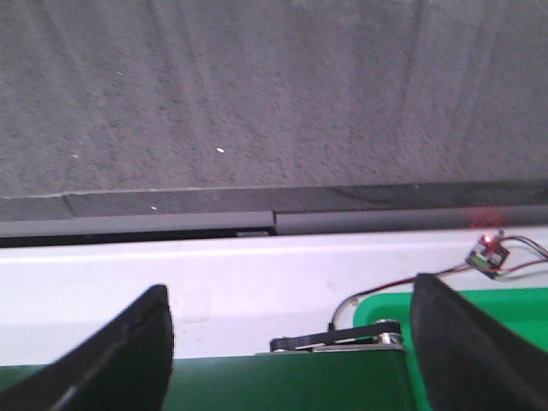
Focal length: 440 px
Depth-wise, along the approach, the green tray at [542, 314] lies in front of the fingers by 28.8 cm.
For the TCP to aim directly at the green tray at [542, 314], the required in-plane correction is 25.4 cm right and 20.8 cm down.
